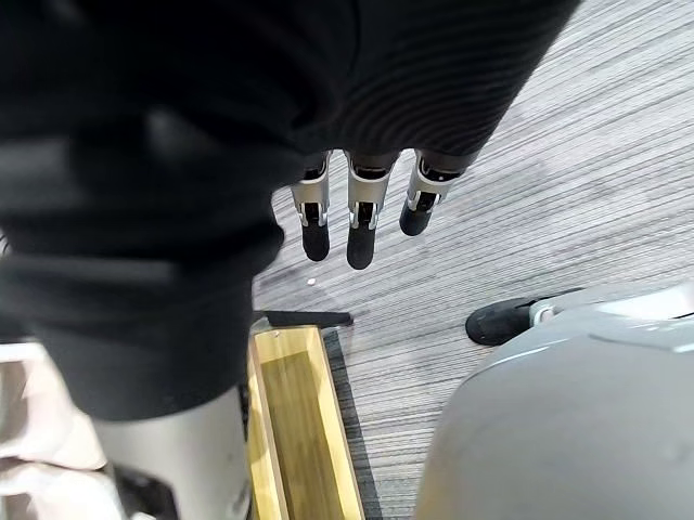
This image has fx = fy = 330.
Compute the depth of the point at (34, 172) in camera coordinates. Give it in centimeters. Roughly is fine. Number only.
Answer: 4
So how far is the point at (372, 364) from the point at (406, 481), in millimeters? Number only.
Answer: 197
